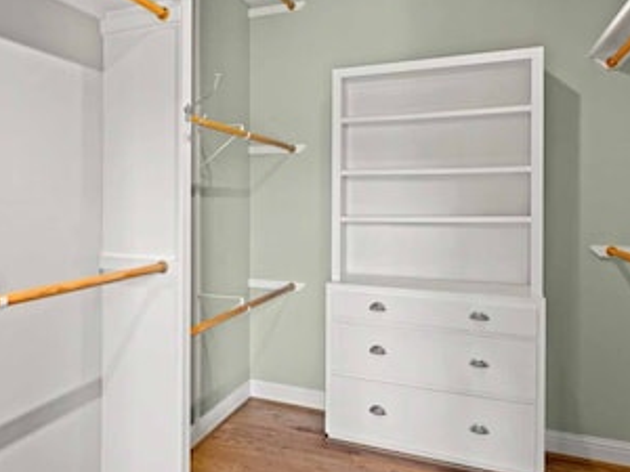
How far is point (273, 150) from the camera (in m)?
3.07
